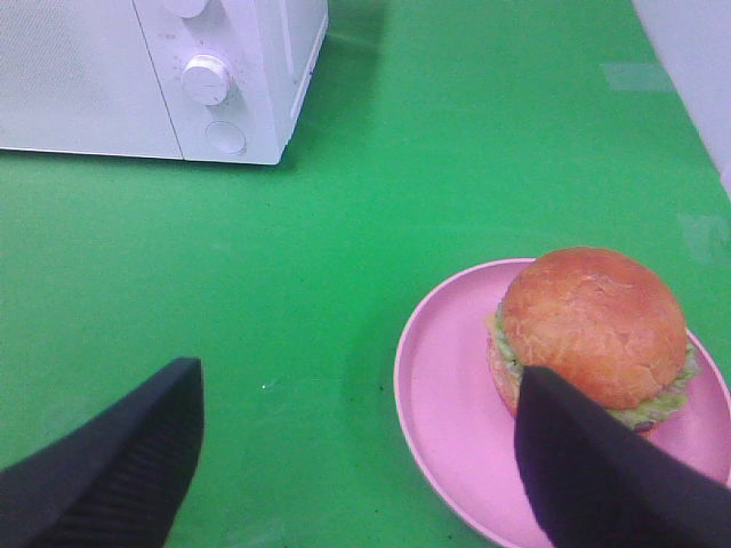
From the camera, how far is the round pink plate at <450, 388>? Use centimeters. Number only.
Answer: 37.7
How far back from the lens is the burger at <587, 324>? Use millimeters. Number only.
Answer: 283
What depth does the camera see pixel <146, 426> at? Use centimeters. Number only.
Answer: 9.4
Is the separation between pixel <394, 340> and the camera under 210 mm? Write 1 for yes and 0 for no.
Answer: 0
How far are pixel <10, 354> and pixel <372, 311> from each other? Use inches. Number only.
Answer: 11.0
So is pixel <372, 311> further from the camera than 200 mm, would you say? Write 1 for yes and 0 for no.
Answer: 1
